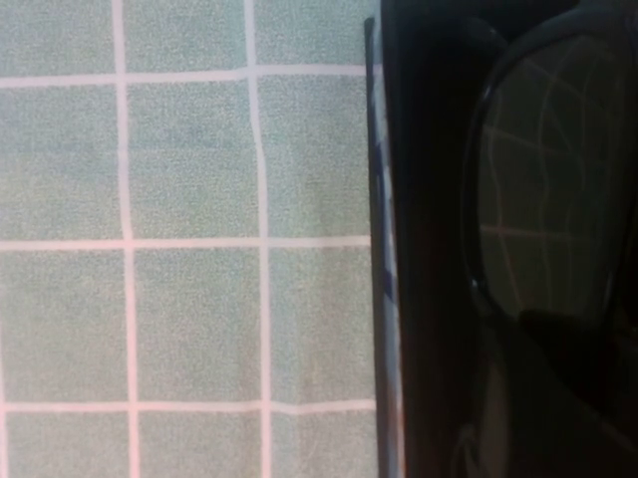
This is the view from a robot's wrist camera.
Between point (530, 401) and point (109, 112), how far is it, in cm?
The real-world distance between point (109, 112) and point (530, 401) is approximately 15.5 cm.
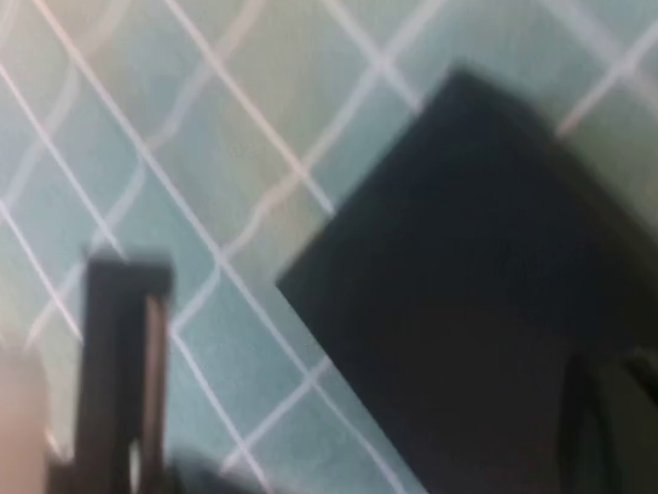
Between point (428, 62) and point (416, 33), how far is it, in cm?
The real-world distance between point (416, 33) and point (428, 62) is approximately 1.1 cm.
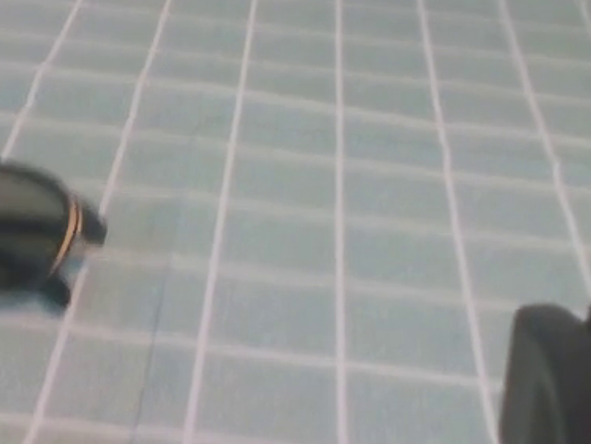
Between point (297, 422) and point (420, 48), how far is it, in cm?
The real-world distance between point (420, 48) and point (297, 422) is approximately 32.3 cm.
